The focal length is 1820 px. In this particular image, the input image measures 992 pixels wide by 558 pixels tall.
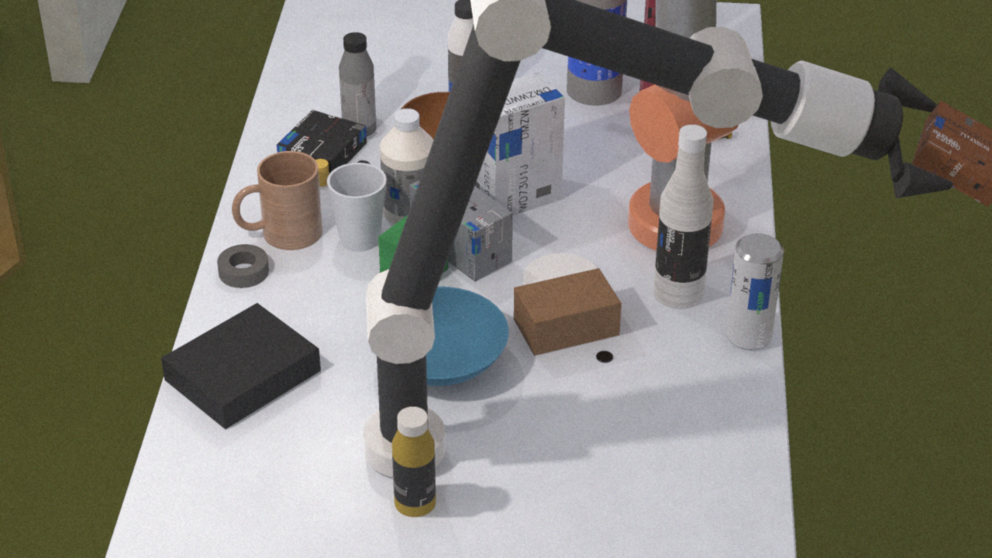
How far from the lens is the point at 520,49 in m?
1.593

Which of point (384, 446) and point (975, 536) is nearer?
point (384, 446)

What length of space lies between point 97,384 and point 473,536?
1481 millimetres

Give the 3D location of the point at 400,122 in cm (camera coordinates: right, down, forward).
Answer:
(-11.5, -18.8, 217.3)

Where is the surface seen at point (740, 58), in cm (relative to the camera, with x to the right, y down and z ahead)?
(22.3, -20.1, 165.8)

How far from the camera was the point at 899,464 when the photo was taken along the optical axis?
3030 millimetres

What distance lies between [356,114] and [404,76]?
0.162 meters

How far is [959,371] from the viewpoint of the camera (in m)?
3.208

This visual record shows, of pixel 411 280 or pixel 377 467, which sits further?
pixel 377 467

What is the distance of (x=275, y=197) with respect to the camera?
7.093 ft

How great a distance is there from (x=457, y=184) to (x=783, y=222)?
1.936 meters

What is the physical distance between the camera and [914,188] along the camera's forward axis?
168.0 centimetres

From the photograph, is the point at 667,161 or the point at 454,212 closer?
the point at 454,212

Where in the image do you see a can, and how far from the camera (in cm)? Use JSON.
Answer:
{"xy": [754, 291], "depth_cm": 201.5}

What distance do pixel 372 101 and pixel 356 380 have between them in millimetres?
485

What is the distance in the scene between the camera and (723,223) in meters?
2.228

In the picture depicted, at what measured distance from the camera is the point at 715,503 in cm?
189.0

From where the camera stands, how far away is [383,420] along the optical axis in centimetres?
189.6
